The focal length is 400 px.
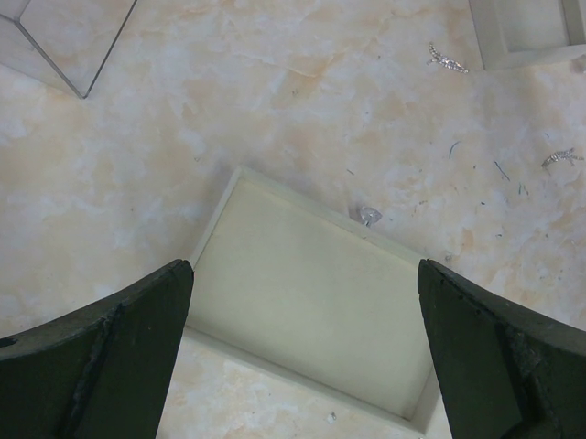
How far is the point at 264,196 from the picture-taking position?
0.325 m

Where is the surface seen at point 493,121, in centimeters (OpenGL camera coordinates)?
(19.3, 9.5, -37.4)

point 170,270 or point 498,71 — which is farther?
point 498,71

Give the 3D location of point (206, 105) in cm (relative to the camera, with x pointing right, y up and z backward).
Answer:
(-7.0, 9.3, -32.3)

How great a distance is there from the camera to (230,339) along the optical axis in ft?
1.024

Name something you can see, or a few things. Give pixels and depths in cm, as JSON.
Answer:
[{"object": "flat beige tray", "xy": [312, 312], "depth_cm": 32.4}]

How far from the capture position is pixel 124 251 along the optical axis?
304 millimetres

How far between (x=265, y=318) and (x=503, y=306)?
9.46 inches

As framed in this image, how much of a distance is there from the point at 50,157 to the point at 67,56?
0.080 meters

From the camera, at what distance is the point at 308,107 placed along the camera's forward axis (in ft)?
1.114

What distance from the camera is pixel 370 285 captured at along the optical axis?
1.099 feet

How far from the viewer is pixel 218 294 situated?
0.312 metres

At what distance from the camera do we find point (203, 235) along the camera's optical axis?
0.987 feet

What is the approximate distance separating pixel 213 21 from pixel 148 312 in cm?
29.3

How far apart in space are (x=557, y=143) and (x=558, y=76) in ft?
0.230

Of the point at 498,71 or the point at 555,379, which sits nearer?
the point at 555,379

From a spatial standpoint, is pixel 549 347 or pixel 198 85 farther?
pixel 198 85

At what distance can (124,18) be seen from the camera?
316mm
